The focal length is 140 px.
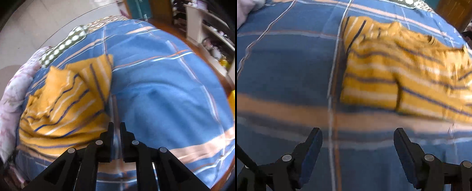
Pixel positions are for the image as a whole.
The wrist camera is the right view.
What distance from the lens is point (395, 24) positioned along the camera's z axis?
1.209ft

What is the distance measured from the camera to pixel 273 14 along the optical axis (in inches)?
11.89

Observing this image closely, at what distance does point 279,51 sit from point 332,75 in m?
0.118

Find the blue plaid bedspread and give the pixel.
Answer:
(274, 69)

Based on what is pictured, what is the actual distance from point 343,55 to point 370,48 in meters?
0.064

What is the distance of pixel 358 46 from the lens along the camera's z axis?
0.676 ft

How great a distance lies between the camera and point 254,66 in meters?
0.196

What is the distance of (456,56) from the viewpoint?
12.13 inches

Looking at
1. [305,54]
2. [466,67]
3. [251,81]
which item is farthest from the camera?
[466,67]

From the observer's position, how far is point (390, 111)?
19.9 centimetres

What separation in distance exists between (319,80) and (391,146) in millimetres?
142

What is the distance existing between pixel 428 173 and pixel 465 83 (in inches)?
12.25

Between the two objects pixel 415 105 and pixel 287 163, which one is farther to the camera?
pixel 415 105

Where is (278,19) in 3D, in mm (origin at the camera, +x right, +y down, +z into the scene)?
(-207, -203, 291)

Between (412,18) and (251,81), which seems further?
(412,18)

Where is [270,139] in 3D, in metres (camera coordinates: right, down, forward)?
(-0.104, 0.054, 0.141)

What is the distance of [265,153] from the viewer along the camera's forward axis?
12.9 cm

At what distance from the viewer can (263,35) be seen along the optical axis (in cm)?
24.6
